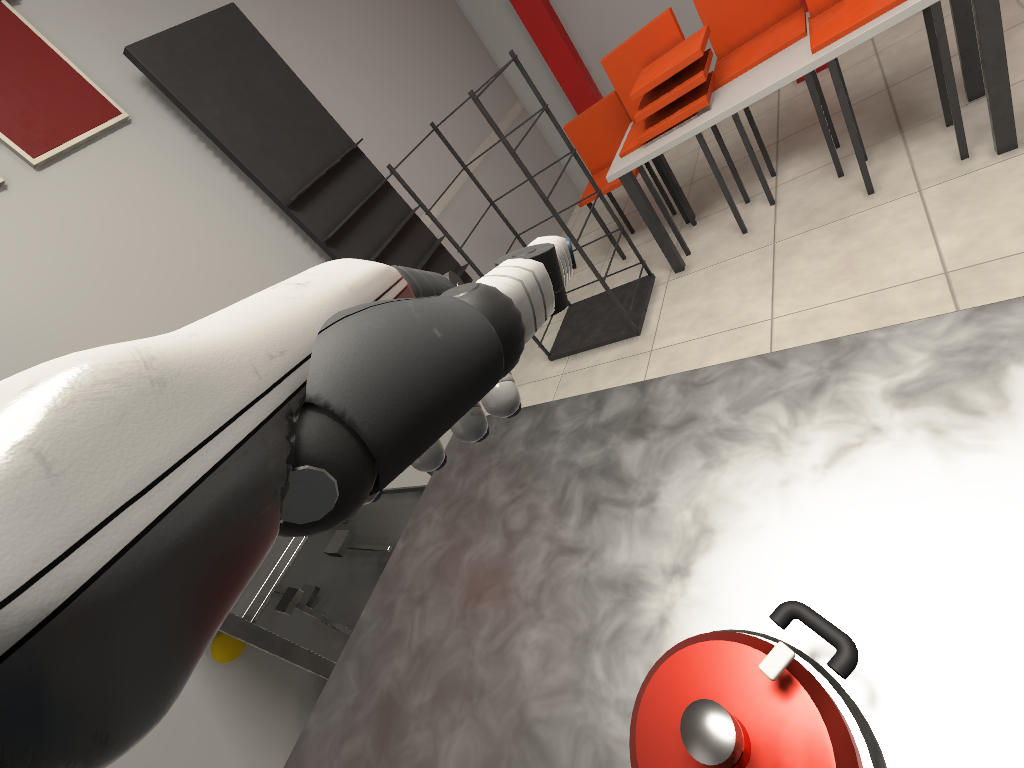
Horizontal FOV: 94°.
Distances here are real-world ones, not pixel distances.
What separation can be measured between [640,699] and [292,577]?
169.6 centimetres

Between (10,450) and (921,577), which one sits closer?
(10,450)

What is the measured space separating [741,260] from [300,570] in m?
2.23

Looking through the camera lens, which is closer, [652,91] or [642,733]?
[642,733]

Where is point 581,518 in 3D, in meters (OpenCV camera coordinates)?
(0.085, 0.164, 0.587)

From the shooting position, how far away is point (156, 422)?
0.244 feet

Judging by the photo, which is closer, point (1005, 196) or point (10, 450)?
point (10, 450)

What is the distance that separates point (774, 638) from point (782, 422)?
219 millimetres

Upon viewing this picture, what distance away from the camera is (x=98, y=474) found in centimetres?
6.6

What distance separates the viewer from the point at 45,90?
1628 millimetres

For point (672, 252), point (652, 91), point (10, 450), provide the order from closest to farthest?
1. point (10, 450)
2. point (652, 91)
3. point (672, 252)

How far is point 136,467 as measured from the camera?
7.0cm

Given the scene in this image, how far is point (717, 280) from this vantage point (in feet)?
7.20

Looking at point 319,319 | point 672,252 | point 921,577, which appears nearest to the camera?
point 319,319

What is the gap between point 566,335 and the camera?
2.66 meters

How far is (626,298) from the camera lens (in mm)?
2522

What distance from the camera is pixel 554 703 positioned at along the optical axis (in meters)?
0.46

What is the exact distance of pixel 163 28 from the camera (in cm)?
196.9

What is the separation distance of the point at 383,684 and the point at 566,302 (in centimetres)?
61.6

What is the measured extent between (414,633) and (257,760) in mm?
1665

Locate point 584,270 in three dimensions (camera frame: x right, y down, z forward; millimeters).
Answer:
(476, -745, 3164)

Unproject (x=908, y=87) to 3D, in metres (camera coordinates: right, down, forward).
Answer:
(1.863, -1.393, 2.265)

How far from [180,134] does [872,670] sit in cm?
255.2
